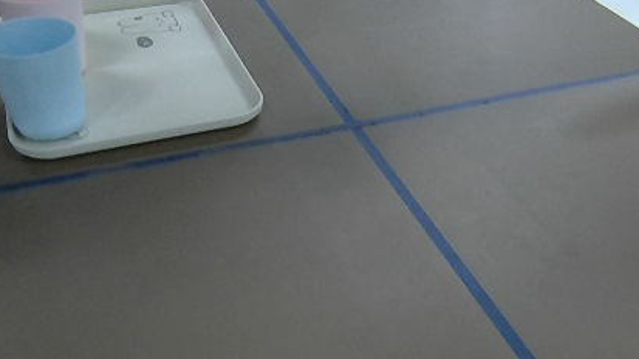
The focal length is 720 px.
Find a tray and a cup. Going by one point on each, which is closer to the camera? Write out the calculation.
Tray: at (167, 76), depth ≈ 71.1 cm
Cup: at (41, 87), depth ≈ 57.8 cm
Compare the depths: 57.8 < 71.1
Answer: cup
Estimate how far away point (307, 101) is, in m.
0.688
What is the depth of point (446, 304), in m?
0.488
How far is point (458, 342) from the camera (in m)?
0.462
